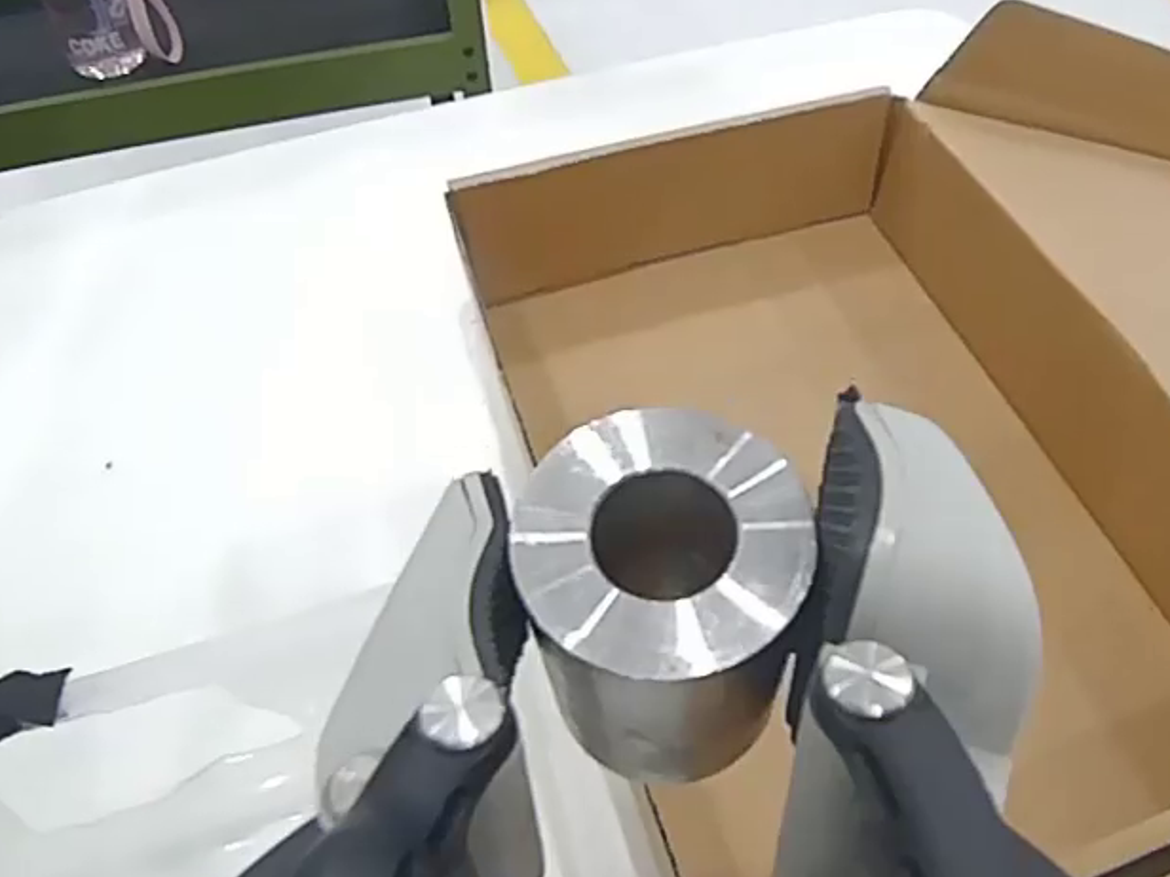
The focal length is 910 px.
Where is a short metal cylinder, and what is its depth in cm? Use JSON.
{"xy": [680, 623], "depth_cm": 10.7}
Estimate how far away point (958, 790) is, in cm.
8.0
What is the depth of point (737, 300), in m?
0.423
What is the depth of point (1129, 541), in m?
0.335
